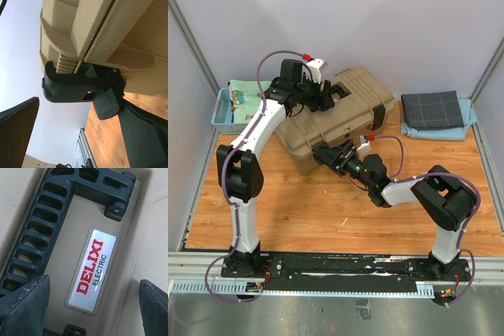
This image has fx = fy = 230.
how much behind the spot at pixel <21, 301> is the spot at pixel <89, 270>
5.7 centimeters.
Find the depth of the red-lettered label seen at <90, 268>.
16.0 centimeters.
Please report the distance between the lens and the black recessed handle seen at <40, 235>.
14.7 centimeters.
